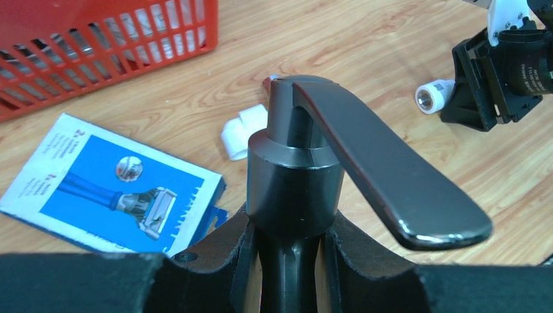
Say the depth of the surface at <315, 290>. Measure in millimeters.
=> 103 mm
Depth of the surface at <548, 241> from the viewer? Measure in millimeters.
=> 351 mm
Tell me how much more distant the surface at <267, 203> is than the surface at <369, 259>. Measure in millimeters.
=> 22 mm
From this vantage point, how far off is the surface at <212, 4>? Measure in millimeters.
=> 339 mm
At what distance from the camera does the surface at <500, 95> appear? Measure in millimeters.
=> 297 mm
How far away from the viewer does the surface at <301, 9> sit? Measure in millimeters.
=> 457 mm
